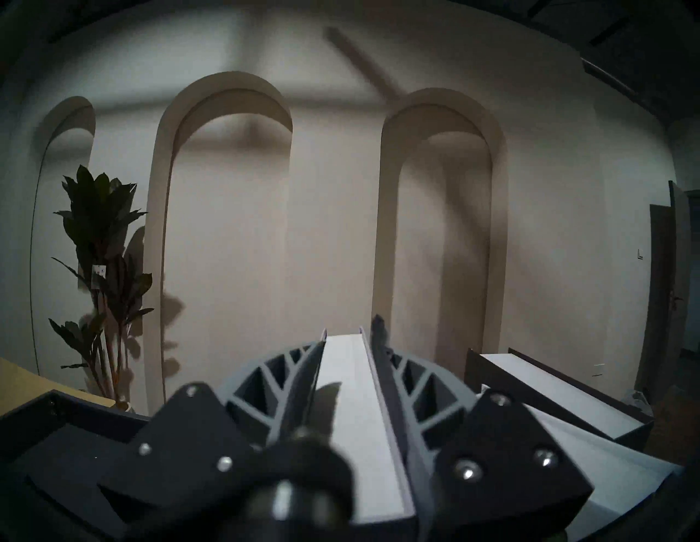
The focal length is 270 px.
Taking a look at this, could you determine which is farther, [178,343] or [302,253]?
[178,343]

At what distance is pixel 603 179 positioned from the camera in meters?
1.53

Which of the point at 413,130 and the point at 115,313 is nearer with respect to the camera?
the point at 115,313

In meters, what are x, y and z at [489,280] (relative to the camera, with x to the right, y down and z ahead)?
(0.920, 0.048, 1.666)

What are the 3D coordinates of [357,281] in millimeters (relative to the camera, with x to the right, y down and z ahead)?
(61, 49, 1448)

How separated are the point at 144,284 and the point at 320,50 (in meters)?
1.65

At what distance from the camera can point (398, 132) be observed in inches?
64.15

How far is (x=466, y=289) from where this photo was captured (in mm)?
1687

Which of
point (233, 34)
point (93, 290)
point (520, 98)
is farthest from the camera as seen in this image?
point (520, 98)

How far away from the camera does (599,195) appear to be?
153.2 cm

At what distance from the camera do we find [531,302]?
59.41 inches

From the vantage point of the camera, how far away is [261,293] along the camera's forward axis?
1600 mm

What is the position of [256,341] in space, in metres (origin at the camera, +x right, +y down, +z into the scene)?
(-0.551, 0.422, 1.604)

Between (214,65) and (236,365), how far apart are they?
5.969 feet

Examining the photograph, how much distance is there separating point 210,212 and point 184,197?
0.20 m

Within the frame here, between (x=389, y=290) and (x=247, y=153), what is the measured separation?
48.13 inches

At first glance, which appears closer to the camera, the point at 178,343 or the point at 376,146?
the point at 376,146

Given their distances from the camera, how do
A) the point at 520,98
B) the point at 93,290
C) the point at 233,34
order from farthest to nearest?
the point at 520,98
the point at 233,34
the point at 93,290

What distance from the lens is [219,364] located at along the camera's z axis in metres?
1.60

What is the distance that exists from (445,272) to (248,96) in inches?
66.48

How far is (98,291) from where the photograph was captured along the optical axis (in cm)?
123.4

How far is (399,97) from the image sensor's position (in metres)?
1.43

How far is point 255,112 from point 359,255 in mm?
1123
